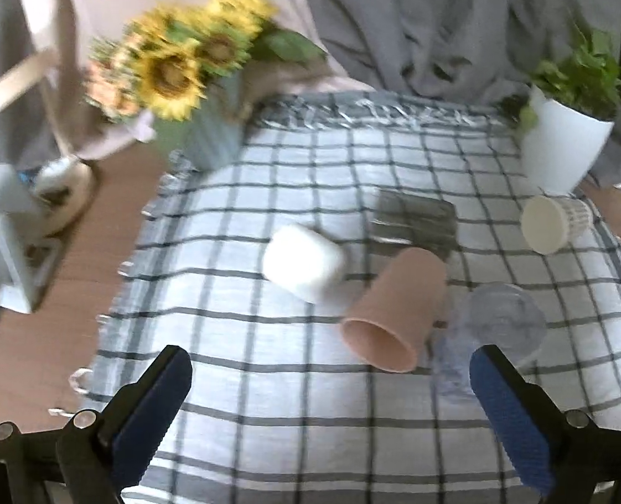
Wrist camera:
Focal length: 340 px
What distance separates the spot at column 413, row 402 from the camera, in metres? 0.279 m
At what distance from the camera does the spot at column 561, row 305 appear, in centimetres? 31.6 cm
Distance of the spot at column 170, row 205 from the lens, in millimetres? 481 mm
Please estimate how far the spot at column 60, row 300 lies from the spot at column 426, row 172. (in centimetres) 57.6 cm
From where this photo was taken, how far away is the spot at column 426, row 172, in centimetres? 47.9 cm
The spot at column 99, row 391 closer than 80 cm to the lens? yes
